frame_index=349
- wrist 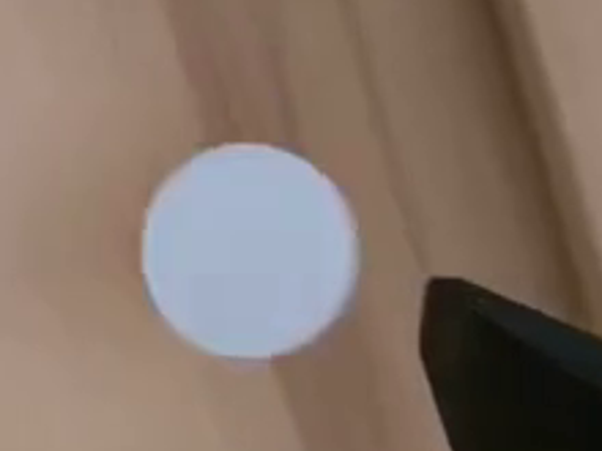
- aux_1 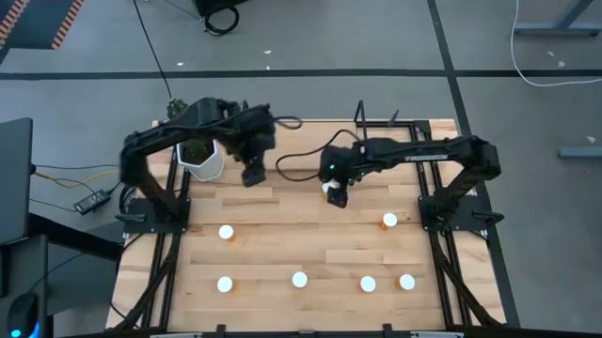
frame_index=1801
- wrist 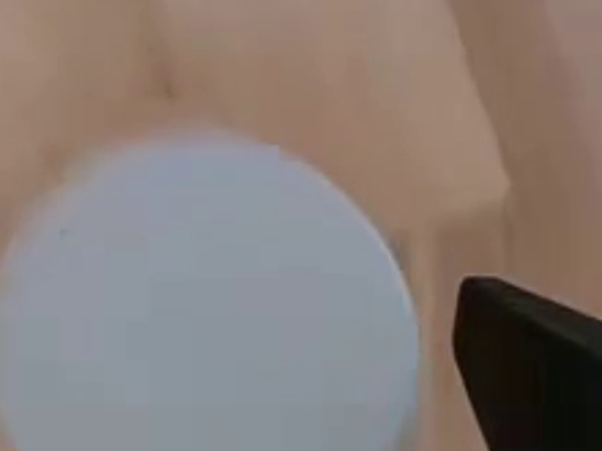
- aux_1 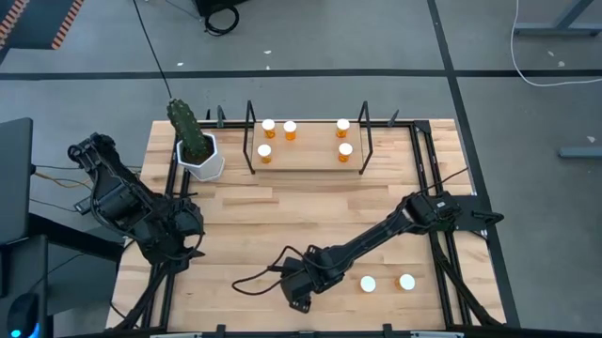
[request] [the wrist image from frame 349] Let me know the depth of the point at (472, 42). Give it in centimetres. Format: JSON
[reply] {"result_cm": 26.6}
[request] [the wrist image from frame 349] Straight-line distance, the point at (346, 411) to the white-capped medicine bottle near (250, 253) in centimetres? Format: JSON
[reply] {"result_cm": 9.4}
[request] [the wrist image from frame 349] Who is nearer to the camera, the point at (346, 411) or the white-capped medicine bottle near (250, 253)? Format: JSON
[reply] {"result": "white-capped medicine bottle near (250, 253)"}
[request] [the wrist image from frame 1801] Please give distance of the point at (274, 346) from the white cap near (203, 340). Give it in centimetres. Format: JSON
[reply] {"result_cm": 0.7}
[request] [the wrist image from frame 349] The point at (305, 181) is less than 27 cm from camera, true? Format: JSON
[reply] {"result": true}
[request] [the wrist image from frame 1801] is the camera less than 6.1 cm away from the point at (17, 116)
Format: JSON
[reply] {"result": false}
